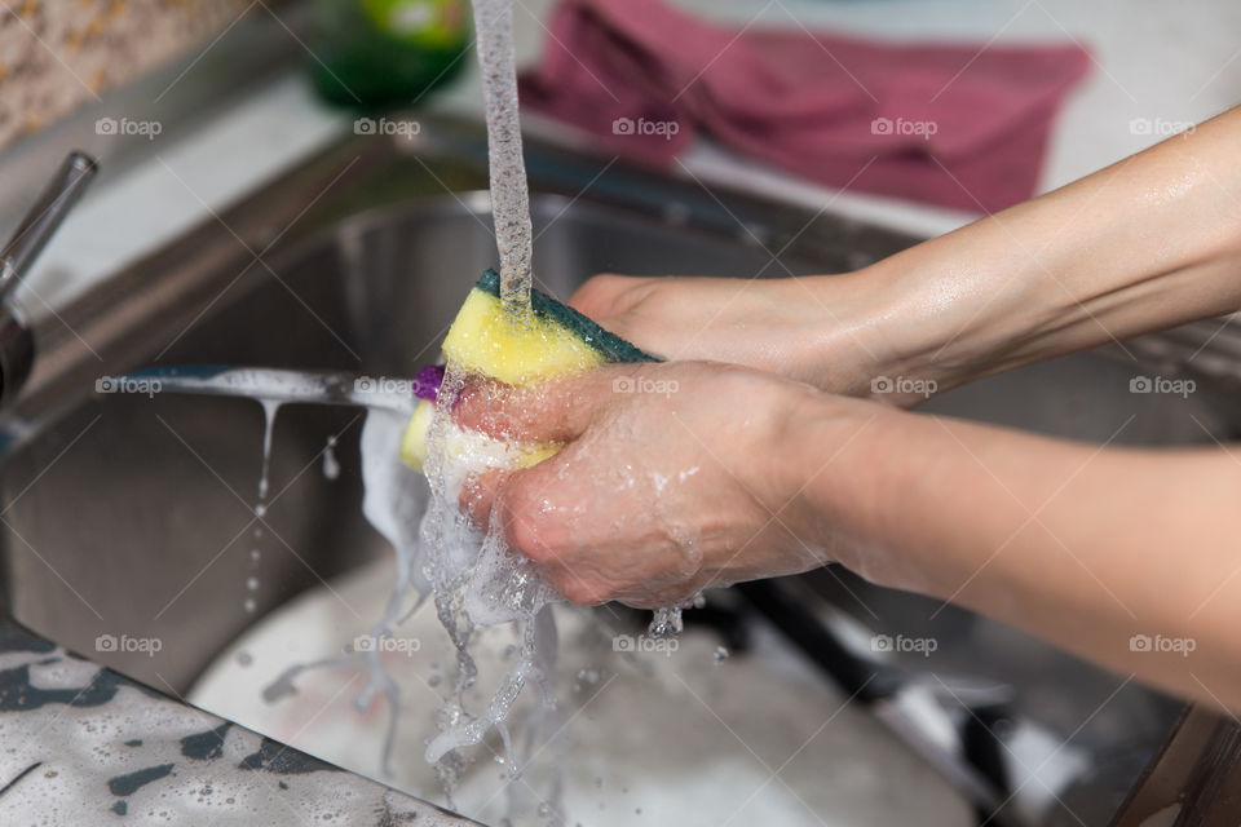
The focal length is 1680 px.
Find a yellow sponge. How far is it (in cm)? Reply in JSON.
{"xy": [515, 363], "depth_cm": 47.1}
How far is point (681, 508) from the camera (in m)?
0.441
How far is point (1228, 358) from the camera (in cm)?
58.5
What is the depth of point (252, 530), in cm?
60.6
